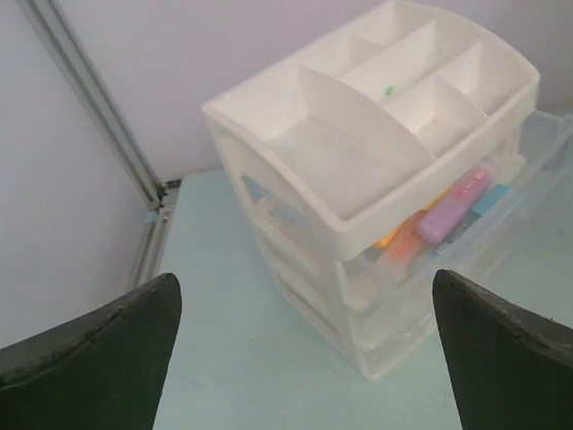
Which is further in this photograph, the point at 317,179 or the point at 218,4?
the point at 218,4

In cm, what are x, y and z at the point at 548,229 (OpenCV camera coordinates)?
(31.5, 1.7, 51.9)

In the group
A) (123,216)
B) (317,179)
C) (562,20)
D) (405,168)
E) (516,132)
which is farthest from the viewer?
(123,216)

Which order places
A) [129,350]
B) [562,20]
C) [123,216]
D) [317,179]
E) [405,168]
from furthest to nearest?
[123,216] > [562,20] > [317,179] > [405,168] > [129,350]

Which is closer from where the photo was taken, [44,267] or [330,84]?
[330,84]

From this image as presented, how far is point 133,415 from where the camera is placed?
0.112 meters

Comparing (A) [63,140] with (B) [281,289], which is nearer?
(B) [281,289]

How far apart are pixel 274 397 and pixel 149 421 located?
35.9 cm

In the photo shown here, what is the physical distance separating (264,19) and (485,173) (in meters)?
0.358

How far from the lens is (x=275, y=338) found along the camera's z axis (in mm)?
506

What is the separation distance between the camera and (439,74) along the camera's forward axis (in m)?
0.365

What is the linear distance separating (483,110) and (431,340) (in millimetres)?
237

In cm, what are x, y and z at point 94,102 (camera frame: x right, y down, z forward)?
(-27.3, -16.1, 65.4)

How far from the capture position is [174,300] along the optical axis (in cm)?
14.7

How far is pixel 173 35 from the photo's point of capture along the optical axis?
23.97 inches

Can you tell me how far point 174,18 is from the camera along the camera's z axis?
591mm

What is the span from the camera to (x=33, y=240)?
1.684 feet

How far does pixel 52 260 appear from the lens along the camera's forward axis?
1.764 feet

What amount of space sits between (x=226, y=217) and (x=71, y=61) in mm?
294

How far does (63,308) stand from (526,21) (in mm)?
693

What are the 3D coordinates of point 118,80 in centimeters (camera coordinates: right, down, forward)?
(-24.1, -19.3, 65.7)

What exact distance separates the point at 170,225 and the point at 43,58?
0.274 meters

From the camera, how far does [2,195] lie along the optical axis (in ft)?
1.574
